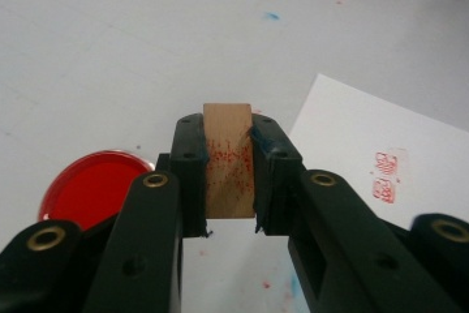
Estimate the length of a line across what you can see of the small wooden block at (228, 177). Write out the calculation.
Physical size ~ 4.0 cm
Edges: (227, 104), (230, 217)
Size in pixels = sqrt((230 - 227)**2 + (217 - 104)**2) = 113 px
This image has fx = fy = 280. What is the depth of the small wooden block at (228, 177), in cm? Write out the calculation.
Depth = focal length * physical size / size in pixels = 280 * 4.0 / 113 = 9.9 cm
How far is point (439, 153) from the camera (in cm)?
18.5
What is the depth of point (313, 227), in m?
0.069
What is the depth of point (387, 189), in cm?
17.7
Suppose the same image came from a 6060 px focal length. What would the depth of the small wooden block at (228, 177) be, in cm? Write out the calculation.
Depth = focal length * physical size / size in pixels = 6060 * 4.0 / 113 = 214.5 cm
